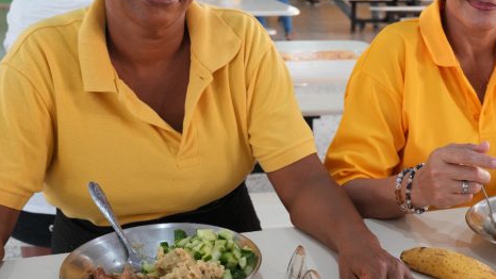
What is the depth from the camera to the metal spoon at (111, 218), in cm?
116.9
